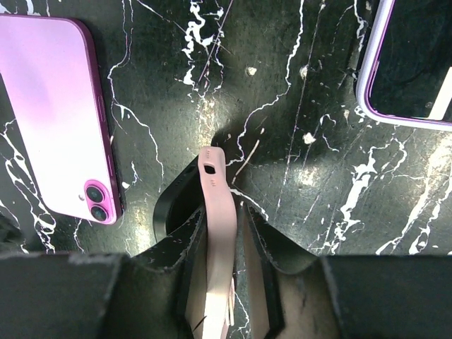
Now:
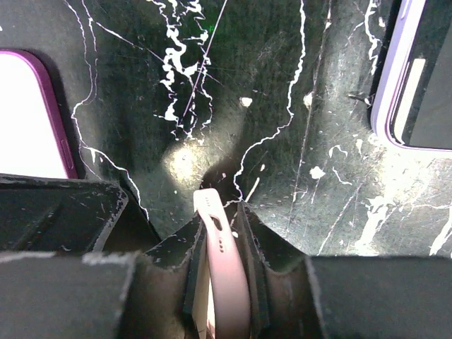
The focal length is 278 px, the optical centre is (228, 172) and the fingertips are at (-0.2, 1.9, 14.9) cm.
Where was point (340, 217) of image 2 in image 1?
[327, 181]
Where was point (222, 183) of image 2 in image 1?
[227, 143]
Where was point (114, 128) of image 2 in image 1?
[141, 88]
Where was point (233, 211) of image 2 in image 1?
[235, 169]
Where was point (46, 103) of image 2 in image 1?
[89, 64]
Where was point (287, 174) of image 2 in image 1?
[283, 138]
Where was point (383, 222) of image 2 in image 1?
[366, 189]
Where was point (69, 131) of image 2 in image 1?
[105, 89]
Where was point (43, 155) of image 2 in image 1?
[82, 111]
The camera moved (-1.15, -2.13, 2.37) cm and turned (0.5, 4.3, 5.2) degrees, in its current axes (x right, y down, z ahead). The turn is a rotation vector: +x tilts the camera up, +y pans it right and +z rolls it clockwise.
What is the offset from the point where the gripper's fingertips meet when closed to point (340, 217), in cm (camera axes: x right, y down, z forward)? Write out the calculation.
In image 1: (327, 181)
Lens distortion: small
Corrected for the turn = (327, 181) rotated by (-0.5, -4.3, -5.2) degrees = (305, 175)
Shift in y = 175 - 217 = -42 px
Pixels from centre = 175 - 172 = 3 px
Depth = (focal length * move down - pixels from centre * move ahead) / shift = (278 * (-2.13) - 3 * 2.37) / (-42) = (-592.14 - 7.11) / (-42) = -599.25 / (-42) = 14.3 cm
Right of the camera = (x - centre x) * depth / focal length = (340 - 228) * 14.3 / 278 = 5.8 cm
Down from the camera = (y - centre y) * depth / focal length = (217 - 172) * 14.3 / 278 = 2.3 cm
Offset = (right, down, depth) - fingertips = (5.8, 2.3, 14.3) - (-0.2, 1.9, 14.9) = (6.0, 0.4, -0.6) cm
Is that point where the fingertips would close? no
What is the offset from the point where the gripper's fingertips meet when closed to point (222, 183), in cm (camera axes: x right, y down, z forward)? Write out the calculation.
In image 1: (227, 143)
Lens distortion: small
Corrected for the turn = (227, 143) rotated by (-0.5, -4.3, -5.2) degrees = (204, 147)
Shift in y = 147 - 183 = -36 px
Pixels from centre = 147 - 172 = -25 px
Depth = (focal length * move down - pixels from centre * move ahead) / shift = (278 * (-2.13) - (-25) * 2.37) / (-36) = (-592.14 - (-59.25)) / (-36) = -532.89 / (-36) = 14.8 cm
Right of the camera = (x - centre x) * depth / focal length = (222 - 228) * 14.8 / 278 = -0.3 cm
Down from the camera = (y - centre y) * depth / focal length = (183 - 172) * 14.8 / 278 = 0.6 cm
Offset = (right, down, depth) - fingertips = (-0.3, 0.6, 14.8) - (-0.2, 1.9, 14.9) = (-0.1, -1.3, -0.1) cm
Is that point where the fingertips would close? maybe
